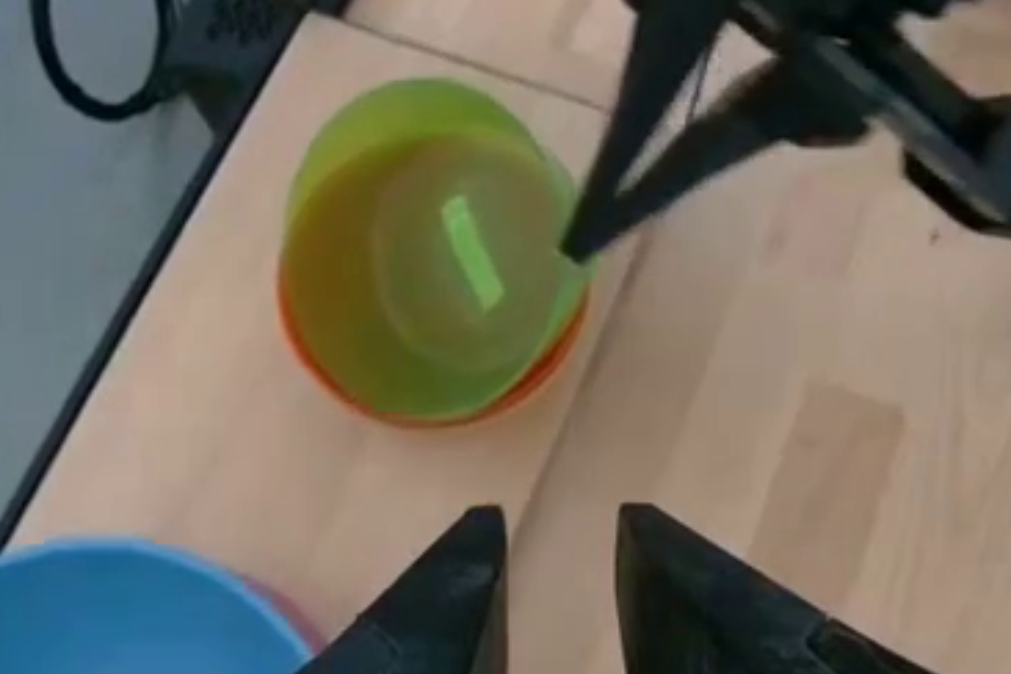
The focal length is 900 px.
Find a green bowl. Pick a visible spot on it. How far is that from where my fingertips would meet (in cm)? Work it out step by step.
Where the fingertips would meet: pixel (577, 543), depth: about 11.0 cm
Green bowl: pixel (426, 255), depth: about 35.5 cm
Forward = object depth - fingertip depth = 35.5 - 11.0 = 24.5 cm
Right of the fingertips: about -3.7 cm
Down from the fingertips: about -7.1 cm
Total distance = sqrt(forward^2 + right^2 + down^2) = sqrt(24.5^2 + (-3.7)^2 + (-7.1)^2) = 25.8 cm
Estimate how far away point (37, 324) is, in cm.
137.2
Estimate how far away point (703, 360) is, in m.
0.426
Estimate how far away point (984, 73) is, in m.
0.459
